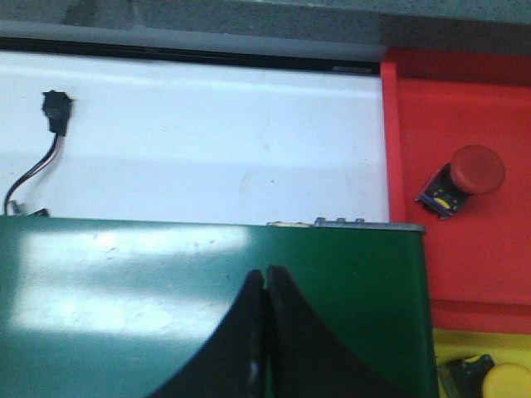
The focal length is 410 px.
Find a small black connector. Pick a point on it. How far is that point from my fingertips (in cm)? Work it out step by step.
Where the fingertips would meet: pixel (270, 300), depth ≈ 11.7 cm
Small black connector: pixel (58, 104), depth ≈ 35.8 cm
Forward = object depth - fingertip depth = 35.8 - 11.7 = 24.1 cm
Right of the fingertips ≈ -18.4 cm
Down from the fingertips ≈ -10.7 cm
Straight-line distance = √(forward² + right² + down²) = √(24.1² + (-18.4)² + (-10.7)²) = 32.2 cm
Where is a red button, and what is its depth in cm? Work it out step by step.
Position in the image: (476, 166)
Edge pixels: (477, 145), (477, 193)
Apparent size = 193 - 145 = 48 px
Real size ≈ 3.4 cm
Depth = focal length × real size / apparent size = 410 × 3.4 / 48 = 29.0 cm
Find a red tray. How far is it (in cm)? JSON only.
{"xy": [449, 101], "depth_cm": 38.6}
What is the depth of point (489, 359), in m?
0.275
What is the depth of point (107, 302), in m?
0.256
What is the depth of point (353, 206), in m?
0.354
